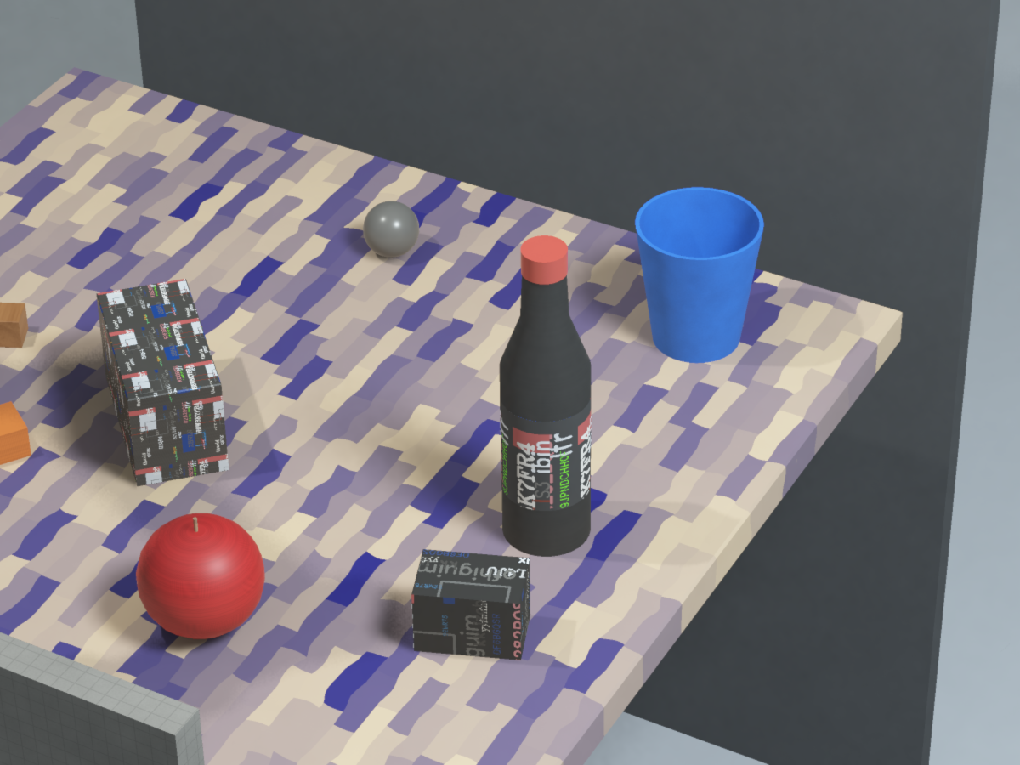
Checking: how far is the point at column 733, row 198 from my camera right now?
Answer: 2.26 m
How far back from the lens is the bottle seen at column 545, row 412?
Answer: 2.02 m
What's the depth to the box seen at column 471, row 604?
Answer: 1.99 m
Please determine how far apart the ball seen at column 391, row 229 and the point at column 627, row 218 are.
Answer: 0.27 m
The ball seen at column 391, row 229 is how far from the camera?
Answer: 2.35 m
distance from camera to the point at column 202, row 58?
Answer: 2.68 m
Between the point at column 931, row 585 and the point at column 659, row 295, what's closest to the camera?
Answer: the point at column 659, row 295
